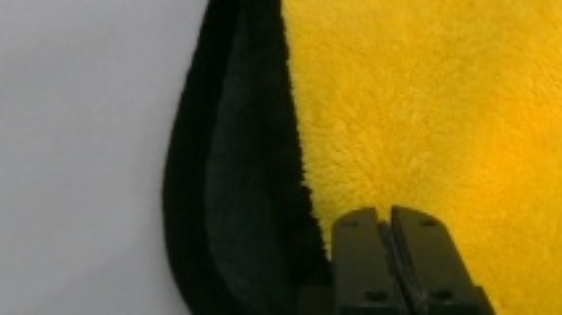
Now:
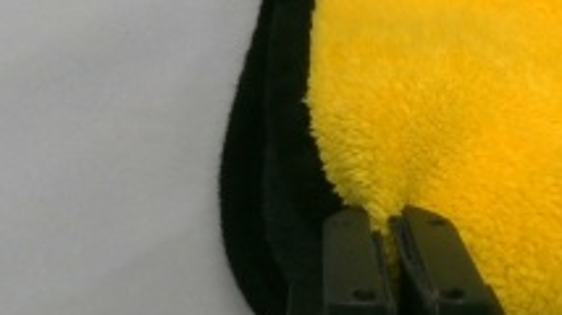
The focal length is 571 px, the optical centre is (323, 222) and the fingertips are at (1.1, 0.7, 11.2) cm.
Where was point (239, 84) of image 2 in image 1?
[180, 101]
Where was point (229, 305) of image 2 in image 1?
out of view
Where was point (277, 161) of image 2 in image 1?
[220, 174]
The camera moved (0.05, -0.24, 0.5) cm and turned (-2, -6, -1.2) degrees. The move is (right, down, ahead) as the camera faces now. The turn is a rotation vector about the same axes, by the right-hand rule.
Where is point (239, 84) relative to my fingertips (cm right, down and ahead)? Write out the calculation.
In image 1: (180, 101)
Lens distortion: small
With the camera's turn undone = (180, 101) rotated by (2, 6, 1.2) degrees = (244, 80)
Shift in x = 244 - 239 = 5 px, too small to triangulate
Depth ≈ 15.1 cm
Right of the camera = (x - centre x) · depth / focal length = (239 - 323) · 15.1 / 571 = -2.2 cm
Down from the camera = (y - centre y) · depth / focal length = (84 - 222) · 15.1 / 571 = -3.6 cm
From the fingertips = (right, down, depth) - fingertips = (-2.2, -3.6, 15.1) - (1.1, 0.7, 11.2) = (-3.3, -4.3, 3.9) cm
Would closing now pinch that exact spot? no
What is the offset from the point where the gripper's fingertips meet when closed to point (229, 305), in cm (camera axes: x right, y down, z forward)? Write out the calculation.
In image 1: out of view, so can't triangulate
Depth ≈ 13.2 cm
Right of the camera = (x - centre x) · depth / focal length = (229 - 323) · 13.2 / 571 = -2.2 cm
Down from the camera = (y - centre y) · depth / focal length = (305 - 222) · 13.2 / 571 = 1.9 cm
From the fingertips = (right, down, depth) - fingertips = (-2.2, 1.9, 13.2) - (1.1, 0.7, 11.2) = (-3.3, 1.2, 2.0) cm
Would closing now pinch that exact spot? no
